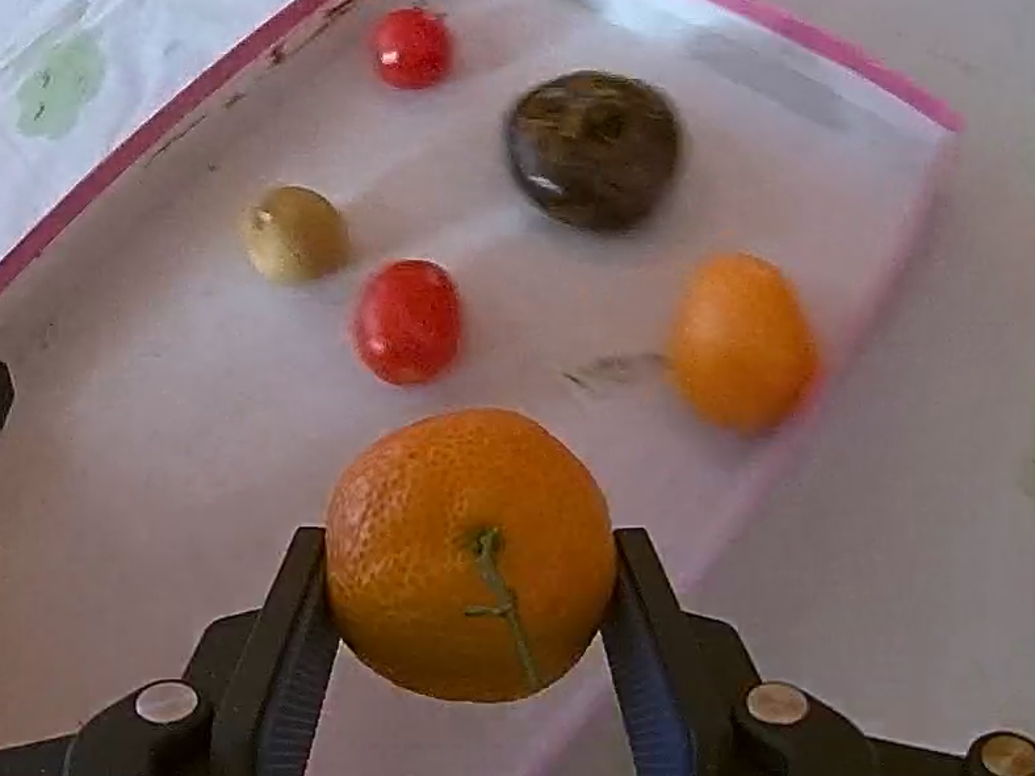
Which is the narrower of the two in the real world, the dark wrinkled fruit @ (593, 150) or the dull yellow-brown fruit @ (297, 233)?
[1] the dull yellow-brown fruit [2] the dark wrinkled fruit
Answer:
[1] the dull yellow-brown fruit
When the round orange @ (474, 554) is moved over to the glossy red tomato @ (411, 49), does it end up farther from the camera or closer to it?
[1] farther [2] closer
Answer:
[1] farther
In the picture, would the tray @ (868, 88) be moved right or left to get to the dark wrinkled fruit @ (593, 150)?
[1] left [2] right
Answer:
[1] left
Thinking about the smooth oval orange @ (744, 340), would the round orange @ (474, 554) need to go farther away from the camera or closer to the camera to end up in the same spot?
[1] farther [2] closer
Answer:
[1] farther
Hey, can you tell me whether the round orange @ (474, 554) is closer to the camera or farther from it than the dark wrinkled fruit @ (593, 150)?
[1] farther [2] closer
Answer:
[2] closer
